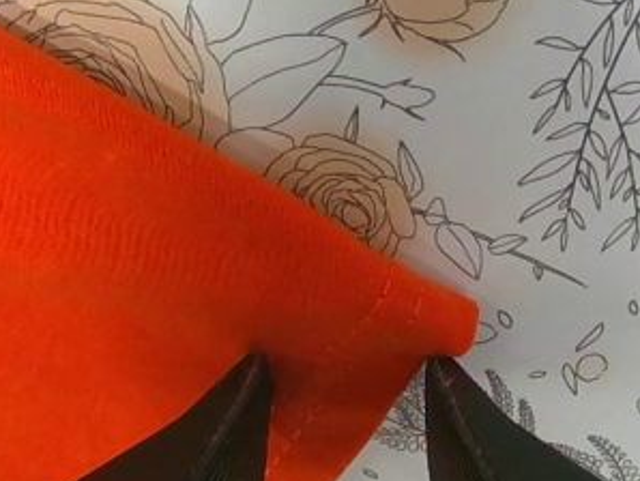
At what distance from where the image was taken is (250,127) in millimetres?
133

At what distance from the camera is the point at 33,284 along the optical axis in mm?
146

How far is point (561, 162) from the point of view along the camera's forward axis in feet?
0.440

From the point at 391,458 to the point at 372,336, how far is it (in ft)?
0.102

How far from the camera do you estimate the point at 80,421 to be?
16.0cm

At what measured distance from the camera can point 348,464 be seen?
0.165 meters

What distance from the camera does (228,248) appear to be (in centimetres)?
14.0

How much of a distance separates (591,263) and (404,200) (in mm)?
34

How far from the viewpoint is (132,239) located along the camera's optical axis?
0.461 feet

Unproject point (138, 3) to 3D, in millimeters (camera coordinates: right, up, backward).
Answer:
(-26, 35, -125)

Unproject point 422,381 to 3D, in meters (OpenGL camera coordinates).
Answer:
(0.019, -0.026, -0.154)

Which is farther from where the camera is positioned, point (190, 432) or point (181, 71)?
point (181, 71)

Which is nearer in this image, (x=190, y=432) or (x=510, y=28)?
(x=190, y=432)

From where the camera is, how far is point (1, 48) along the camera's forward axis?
0.126 m

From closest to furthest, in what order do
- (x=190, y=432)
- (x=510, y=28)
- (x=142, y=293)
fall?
(x=190, y=432) → (x=510, y=28) → (x=142, y=293)

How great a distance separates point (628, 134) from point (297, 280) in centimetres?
5.8

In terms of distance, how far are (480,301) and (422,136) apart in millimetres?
32

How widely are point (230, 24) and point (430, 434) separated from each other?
0.070m

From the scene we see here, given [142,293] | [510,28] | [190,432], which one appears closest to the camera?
[190,432]

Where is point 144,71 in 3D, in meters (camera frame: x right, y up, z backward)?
(-0.026, 0.026, -0.130)

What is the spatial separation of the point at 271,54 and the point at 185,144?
20 mm

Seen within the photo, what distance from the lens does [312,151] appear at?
135mm

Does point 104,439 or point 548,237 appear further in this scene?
point 104,439
